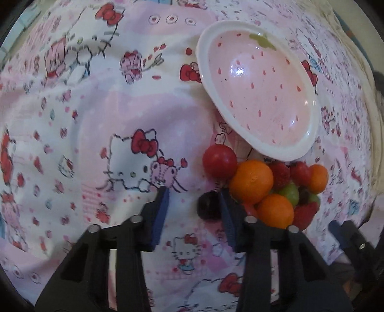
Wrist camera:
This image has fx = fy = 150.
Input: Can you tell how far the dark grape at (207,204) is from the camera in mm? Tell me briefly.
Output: Roughly 118 mm from the viewpoint.
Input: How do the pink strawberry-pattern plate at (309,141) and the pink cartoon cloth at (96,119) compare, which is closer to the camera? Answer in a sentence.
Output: The pink cartoon cloth is nearer.
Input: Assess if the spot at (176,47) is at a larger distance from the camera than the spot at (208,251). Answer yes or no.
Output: yes
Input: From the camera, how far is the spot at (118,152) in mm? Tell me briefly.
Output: Estimated at 106 mm.
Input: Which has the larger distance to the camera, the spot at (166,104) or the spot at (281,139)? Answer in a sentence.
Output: The spot at (281,139) is more distant.
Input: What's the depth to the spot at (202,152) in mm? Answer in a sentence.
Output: It's about 134 mm away.
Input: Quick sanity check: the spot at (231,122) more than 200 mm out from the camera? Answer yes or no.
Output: no
